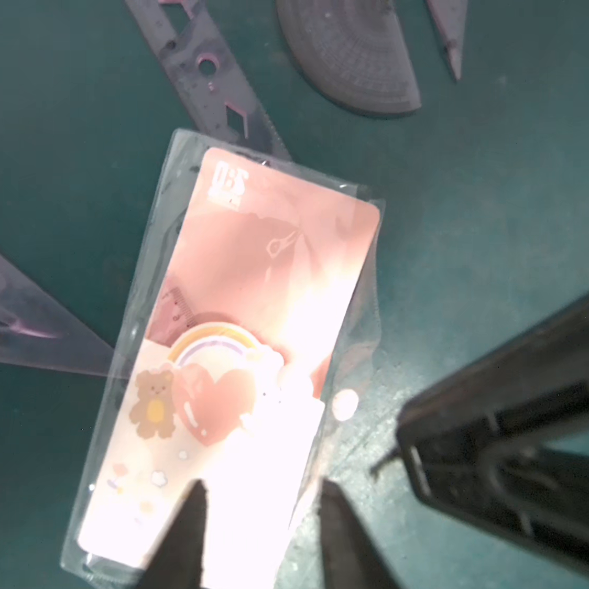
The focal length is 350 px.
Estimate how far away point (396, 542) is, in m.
0.15
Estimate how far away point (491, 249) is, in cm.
16.6
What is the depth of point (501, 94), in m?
0.17
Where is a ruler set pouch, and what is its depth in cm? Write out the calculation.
Location: (251, 326)
Endpoints: (115, 355), (348, 416)
Span in the image = sqrt((348 - 115)**2 + (416 - 355)**2) = 241 px
True span ~ 10.1 cm
Depth = focal length * true span / span in the image = 350 * 10.1 / 241 = 14.7 cm
